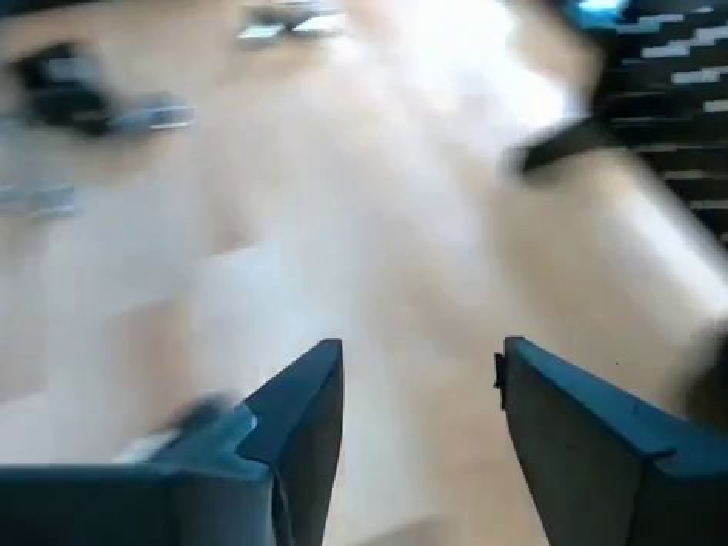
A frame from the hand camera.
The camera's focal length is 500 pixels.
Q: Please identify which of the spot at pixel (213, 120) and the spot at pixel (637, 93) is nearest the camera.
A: spot at pixel (637, 93)
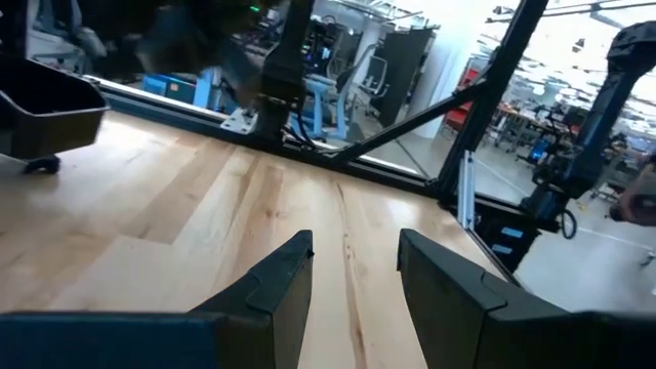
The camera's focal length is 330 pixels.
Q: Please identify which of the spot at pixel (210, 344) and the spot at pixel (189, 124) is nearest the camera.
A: spot at pixel (210, 344)
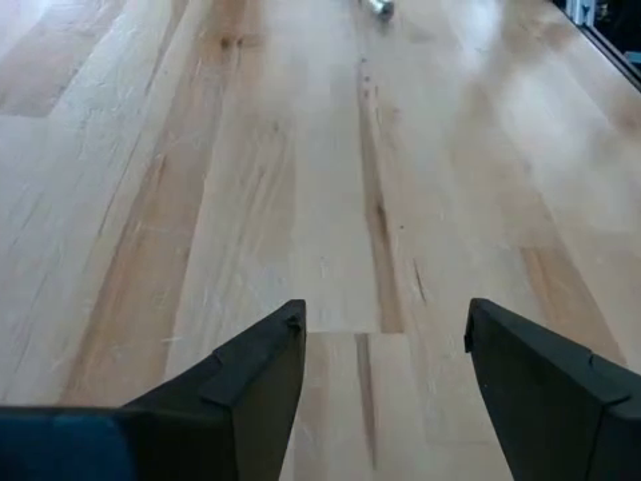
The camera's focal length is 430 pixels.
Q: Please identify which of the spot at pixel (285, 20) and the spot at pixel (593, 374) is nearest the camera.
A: spot at pixel (593, 374)
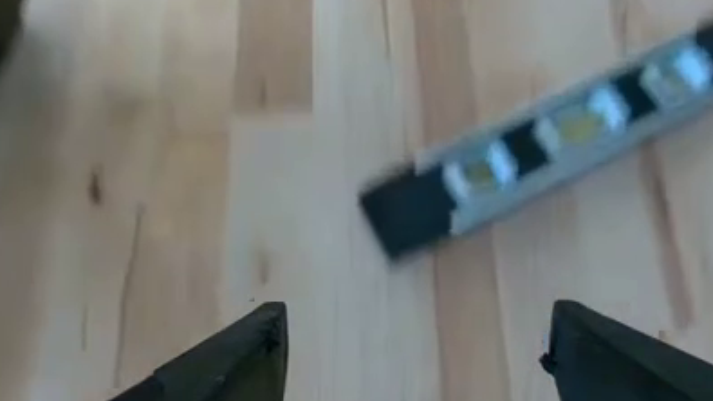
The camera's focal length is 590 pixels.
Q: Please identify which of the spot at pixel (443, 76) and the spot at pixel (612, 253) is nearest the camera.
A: spot at pixel (612, 253)
